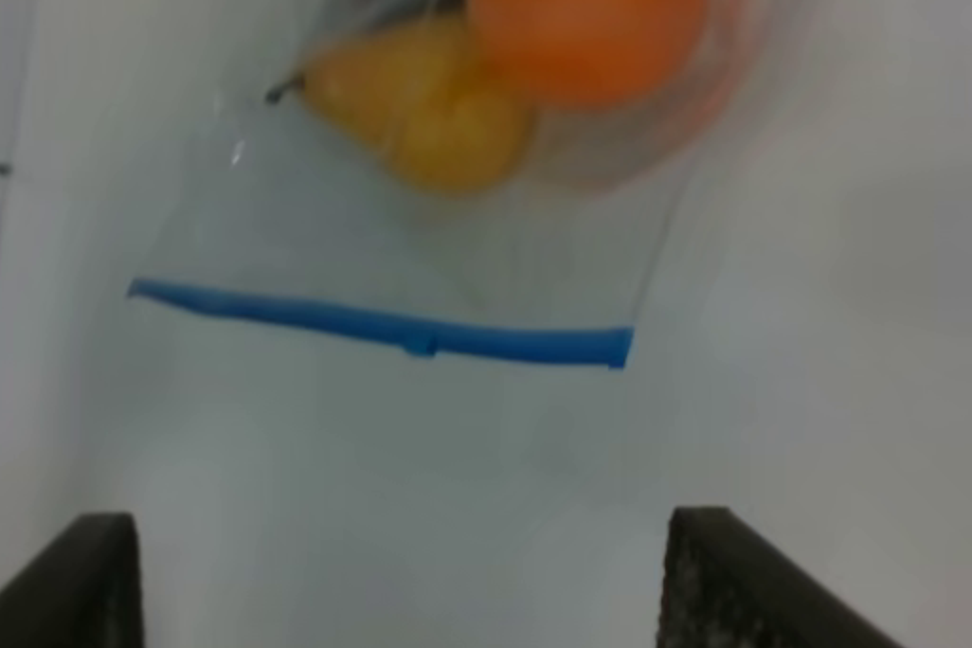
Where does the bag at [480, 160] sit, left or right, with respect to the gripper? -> right
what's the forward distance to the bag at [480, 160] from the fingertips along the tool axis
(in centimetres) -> 33.0
